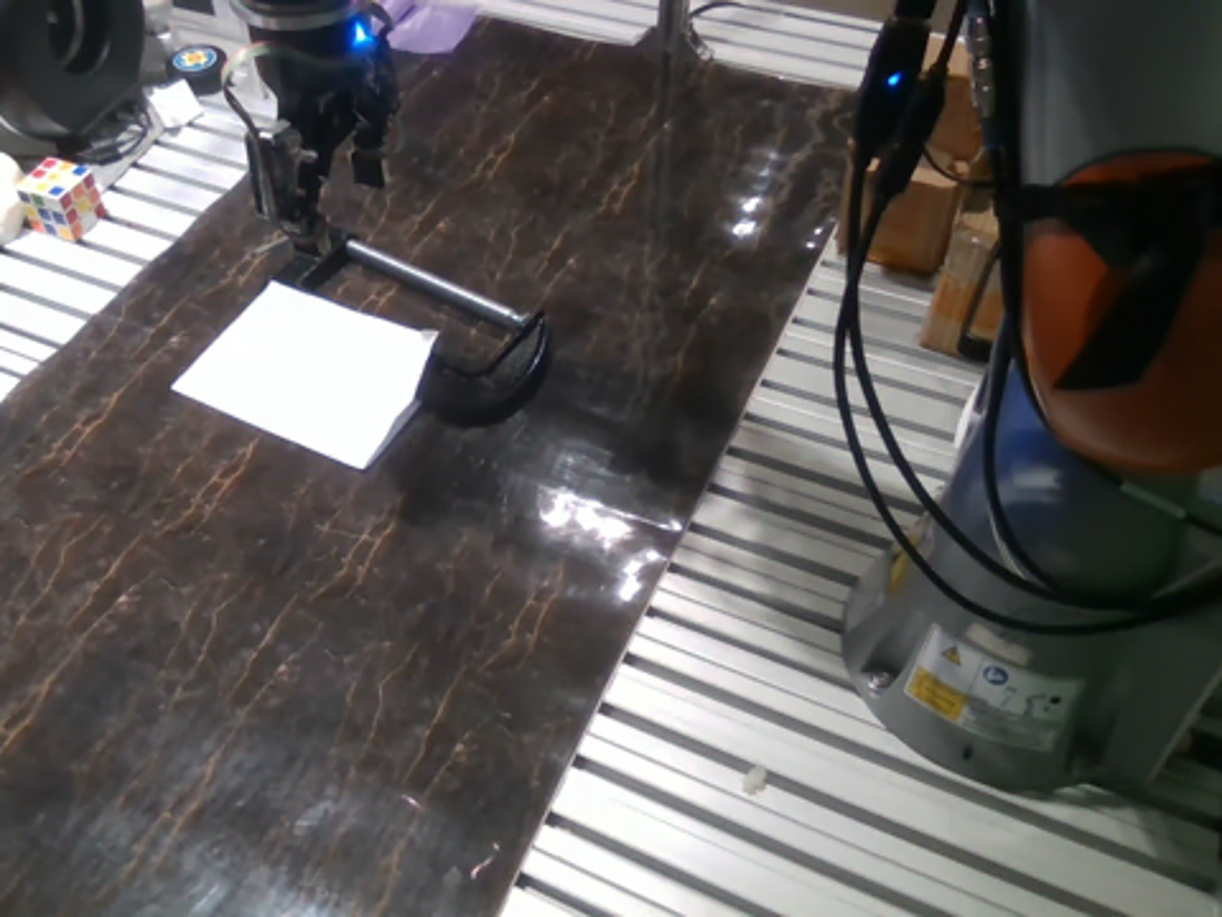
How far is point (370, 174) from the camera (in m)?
0.845
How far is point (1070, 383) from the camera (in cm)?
49.6
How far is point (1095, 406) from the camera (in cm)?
49.1
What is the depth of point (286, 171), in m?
0.725
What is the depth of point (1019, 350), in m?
0.525
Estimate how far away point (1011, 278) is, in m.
0.523
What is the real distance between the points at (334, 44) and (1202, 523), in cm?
52.0
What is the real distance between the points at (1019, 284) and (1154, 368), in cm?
7.0
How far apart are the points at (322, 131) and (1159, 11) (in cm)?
47.6
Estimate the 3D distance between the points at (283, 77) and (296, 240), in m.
0.112
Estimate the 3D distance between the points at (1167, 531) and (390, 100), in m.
0.551
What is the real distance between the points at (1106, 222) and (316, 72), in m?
0.445
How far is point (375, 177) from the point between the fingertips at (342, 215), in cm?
4.2
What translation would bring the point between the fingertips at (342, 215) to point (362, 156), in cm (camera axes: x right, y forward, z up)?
1.3, 1.0, 4.4
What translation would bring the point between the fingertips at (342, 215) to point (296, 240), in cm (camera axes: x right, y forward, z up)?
-2.5, -4.4, -2.6
